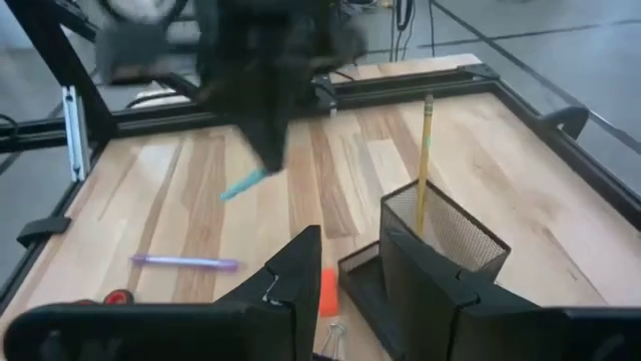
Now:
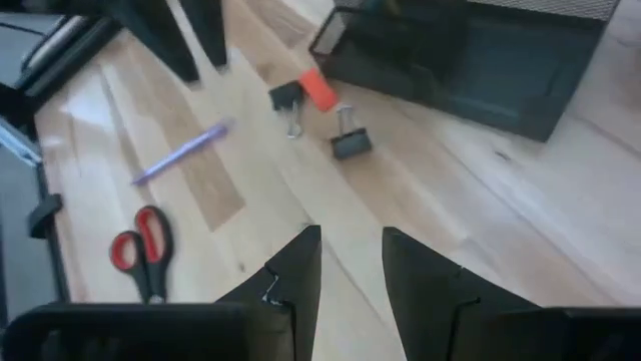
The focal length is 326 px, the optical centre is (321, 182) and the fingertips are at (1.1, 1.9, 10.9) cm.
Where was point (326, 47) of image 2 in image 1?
[351, 264]
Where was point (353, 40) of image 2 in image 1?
[378, 266]
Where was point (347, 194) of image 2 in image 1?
out of view
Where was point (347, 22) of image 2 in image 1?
[380, 251]
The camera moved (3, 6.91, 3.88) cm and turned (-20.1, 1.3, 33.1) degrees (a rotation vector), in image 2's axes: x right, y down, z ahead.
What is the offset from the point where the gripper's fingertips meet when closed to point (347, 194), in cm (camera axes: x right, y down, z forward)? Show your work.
Match in image 1: out of view, so can't triangulate
Depth by eye ≈ 27.6 cm
Right of the camera = (x - centre x) · depth / focal length = (347 - 321) · 27.6 / 326 = 2.2 cm
Down from the camera = (y - centre y) · depth / focal length = (194 - 182) · 27.6 / 326 = 1.0 cm
Offset = (right, down, depth) - fingertips = (2.2, 1.0, 27.6) - (1.1, 1.9, 10.9) = (1.1, -0.9, 16.7) cm
Between the fingers? no
